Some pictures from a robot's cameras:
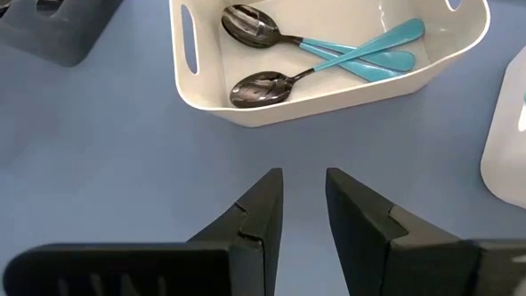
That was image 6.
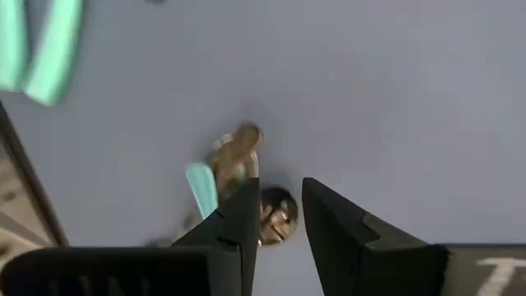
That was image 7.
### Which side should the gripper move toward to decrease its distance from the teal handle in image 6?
right

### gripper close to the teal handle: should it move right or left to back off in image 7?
right

